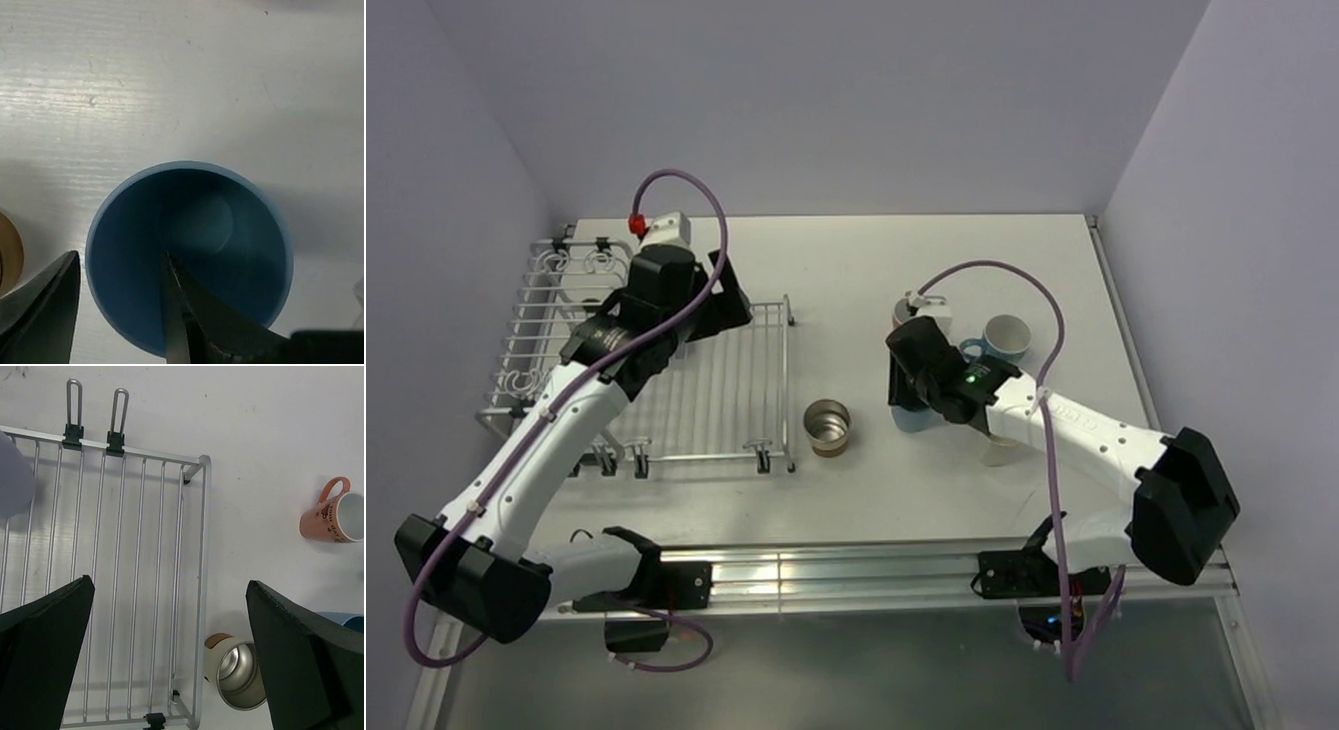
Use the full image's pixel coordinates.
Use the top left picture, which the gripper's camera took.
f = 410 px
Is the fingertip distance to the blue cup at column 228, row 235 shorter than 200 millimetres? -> yes
